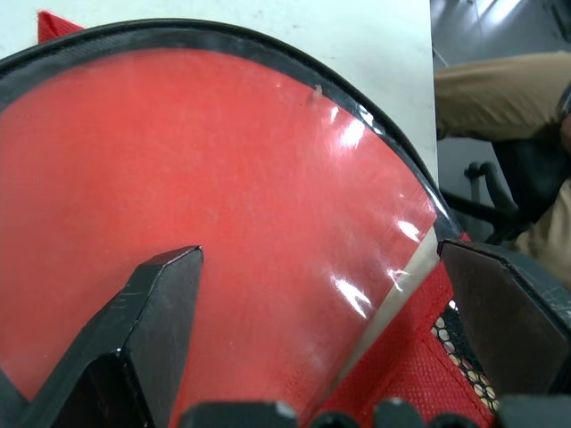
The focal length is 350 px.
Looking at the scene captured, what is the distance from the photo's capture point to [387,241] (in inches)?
5.45

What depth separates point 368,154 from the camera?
0.152m

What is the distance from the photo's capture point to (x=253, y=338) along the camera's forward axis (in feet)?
0.348

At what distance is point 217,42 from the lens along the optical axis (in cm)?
14.7

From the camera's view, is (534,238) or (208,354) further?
(534,238)

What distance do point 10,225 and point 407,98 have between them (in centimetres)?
19.8

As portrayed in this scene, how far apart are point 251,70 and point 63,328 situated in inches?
4.58

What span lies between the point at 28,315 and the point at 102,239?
1.03 inches

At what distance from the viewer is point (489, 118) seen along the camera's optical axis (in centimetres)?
71.9

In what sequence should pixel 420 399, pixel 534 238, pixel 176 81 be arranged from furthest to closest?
pixel 534 238 → pixel 176 81 → pixel 420 399

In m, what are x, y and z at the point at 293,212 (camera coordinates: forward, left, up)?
(0.130, -0.003, 0.001)

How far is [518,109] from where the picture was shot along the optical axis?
0.699 meters

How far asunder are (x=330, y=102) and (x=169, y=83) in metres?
0.068

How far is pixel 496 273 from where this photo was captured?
78 millimetres

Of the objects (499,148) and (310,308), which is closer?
(310,308)

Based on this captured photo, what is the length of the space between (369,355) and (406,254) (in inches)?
1.73

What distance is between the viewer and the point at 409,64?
22.1 centimetres

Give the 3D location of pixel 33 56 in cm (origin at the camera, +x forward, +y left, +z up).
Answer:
(11.6, 8.4, 5.3)

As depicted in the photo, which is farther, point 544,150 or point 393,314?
point 544,150

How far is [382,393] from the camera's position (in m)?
0.106

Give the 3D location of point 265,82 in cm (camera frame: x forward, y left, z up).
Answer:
(14.9, 0.9, 5.6)

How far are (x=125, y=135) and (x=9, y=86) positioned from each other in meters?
0.039

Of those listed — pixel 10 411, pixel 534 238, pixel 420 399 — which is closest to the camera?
pixel 10 411
